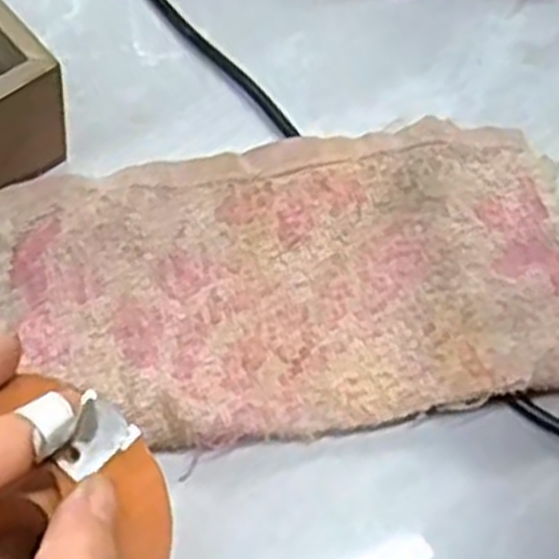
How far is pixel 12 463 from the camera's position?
0.745ft

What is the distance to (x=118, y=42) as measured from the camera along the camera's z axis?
0.437m

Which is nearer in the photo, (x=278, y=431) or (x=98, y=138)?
(x=278, y=431)

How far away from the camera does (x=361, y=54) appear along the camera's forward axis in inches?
17.70

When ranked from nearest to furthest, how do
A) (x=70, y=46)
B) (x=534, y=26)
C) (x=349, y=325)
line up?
(x=349, y=325), (x=70, y=46), (x=534, y=26)

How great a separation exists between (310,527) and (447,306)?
99 mm

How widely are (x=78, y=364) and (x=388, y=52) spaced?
0.689 ft

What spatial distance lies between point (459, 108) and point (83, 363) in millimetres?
208

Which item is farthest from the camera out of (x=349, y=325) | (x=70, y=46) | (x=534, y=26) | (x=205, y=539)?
(x=534, y=26)

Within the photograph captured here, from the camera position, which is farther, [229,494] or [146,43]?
[146,43]

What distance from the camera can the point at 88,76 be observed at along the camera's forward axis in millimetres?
429

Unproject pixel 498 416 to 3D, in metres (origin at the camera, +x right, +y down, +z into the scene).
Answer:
(0.081, 0.050, 0.379)

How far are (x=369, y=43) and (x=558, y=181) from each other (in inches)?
4.12

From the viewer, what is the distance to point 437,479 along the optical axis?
1.213 feet

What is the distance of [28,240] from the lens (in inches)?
14.66

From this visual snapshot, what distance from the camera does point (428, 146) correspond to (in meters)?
0.412

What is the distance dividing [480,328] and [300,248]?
0.076 m

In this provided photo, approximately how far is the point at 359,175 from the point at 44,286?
13.5cm

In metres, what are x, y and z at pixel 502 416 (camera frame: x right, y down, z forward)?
(0.082, 0.050, 0.379)

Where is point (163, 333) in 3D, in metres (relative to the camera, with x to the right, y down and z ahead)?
(-0.043, 0.020, 0.370)

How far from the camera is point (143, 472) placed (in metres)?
0.254

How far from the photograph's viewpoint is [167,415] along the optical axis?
34.9cm
